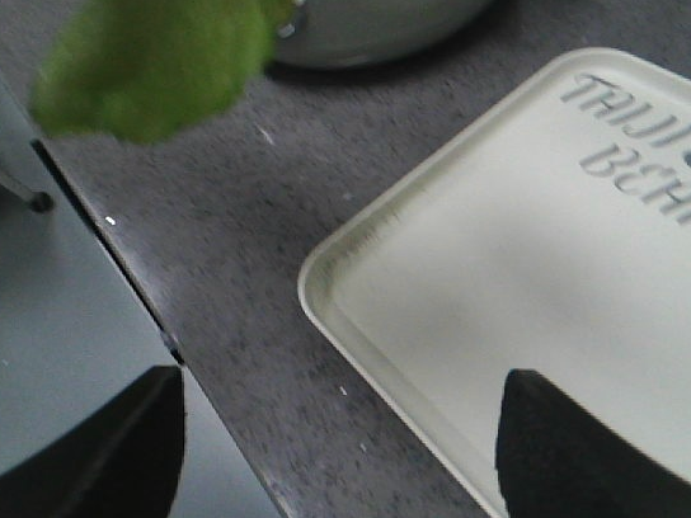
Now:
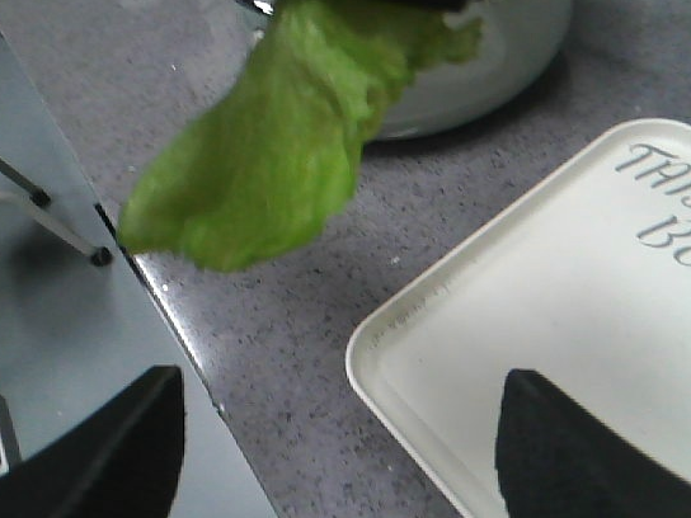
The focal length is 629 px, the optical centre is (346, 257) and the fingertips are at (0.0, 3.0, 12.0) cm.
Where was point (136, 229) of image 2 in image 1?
[52, 104]
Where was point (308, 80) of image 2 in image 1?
out of view
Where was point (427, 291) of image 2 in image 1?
[378, 219]
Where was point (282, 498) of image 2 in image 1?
[238, 422]
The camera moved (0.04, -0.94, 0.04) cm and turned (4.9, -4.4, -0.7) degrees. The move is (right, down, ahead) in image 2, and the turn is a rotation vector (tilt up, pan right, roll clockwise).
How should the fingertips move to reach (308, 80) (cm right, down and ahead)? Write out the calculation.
Match in image 1: out of view, so can't triangulate
Estimated depth ≈ 15.5 cm
Right of the camera = (x − centre x) × depth / focal length = (308 − 346) × 15.5 / 629 = -0.9 cm
Down from the camera = (y − centre y) × depth / focal length = (80 − 257) × 15.5 / 629 = -4.4 cm
Offset = (right, down, depth) − fingertips = (-0.9, -4.4, 15.5) − (0.0, 3.0, 12.0) = (-0.9, -7.4, 3.5) cm
If I closed now, would that point be between the fingertips? no
